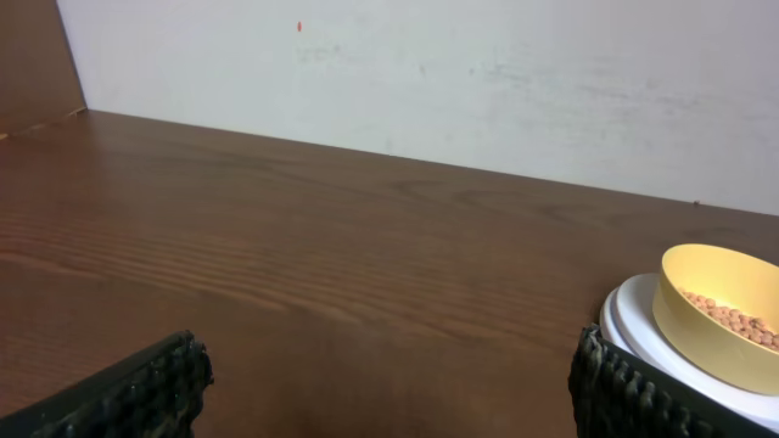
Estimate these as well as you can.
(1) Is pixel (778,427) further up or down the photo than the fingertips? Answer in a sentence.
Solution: Pixel (778,427) is further down in the photo.
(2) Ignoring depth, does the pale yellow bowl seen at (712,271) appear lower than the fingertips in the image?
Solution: No.
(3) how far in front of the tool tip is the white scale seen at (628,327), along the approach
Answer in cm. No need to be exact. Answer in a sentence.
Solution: The gripper's remaining advance to be level with the white scale is 16 cm.
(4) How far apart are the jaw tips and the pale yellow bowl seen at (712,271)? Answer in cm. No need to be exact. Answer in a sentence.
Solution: Right now, the pale yellow bowl is 34 cm from the gripper tips.
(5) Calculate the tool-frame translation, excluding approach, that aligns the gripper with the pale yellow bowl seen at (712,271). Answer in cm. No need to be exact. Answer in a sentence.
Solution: Move the gripper 26 cm to the right and 11 cm down.
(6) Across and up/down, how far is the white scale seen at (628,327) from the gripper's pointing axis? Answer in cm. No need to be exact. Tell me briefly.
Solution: Move 18 cm to the right and 14 cm down.
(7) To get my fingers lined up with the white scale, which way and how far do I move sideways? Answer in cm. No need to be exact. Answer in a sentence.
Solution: The left-right offset of the white scale with respect to the end effector is 18 cm to the right.
